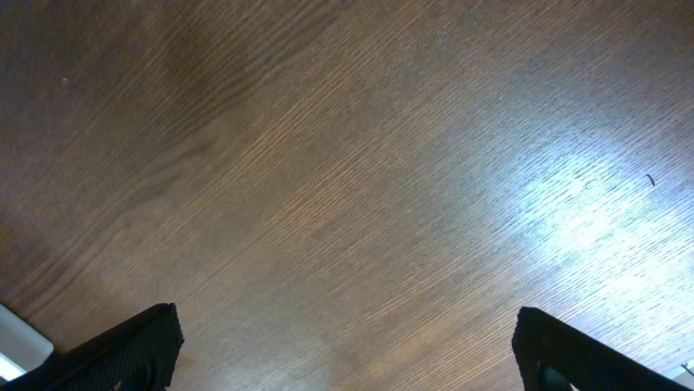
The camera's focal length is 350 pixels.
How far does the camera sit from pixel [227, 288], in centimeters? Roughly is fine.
The distance between the lens and pixel [227, 288] is 29 centimeters.
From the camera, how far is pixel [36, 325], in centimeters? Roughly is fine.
The z-distance from the camera to pixel [36, 325] is 31 centimeters.
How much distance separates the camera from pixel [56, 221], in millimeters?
The estimated depth of pixel [56, 221] from the camera is 278 millimeters.
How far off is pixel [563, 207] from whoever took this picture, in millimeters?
Measured from the camera, pixel [563, 207] is 252 millimeters away.
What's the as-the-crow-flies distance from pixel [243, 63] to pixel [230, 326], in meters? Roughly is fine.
Measured point to point, pixel [243, 63] and pixel [230, 326] are 0.21 meters apart.
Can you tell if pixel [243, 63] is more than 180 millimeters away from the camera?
Yes
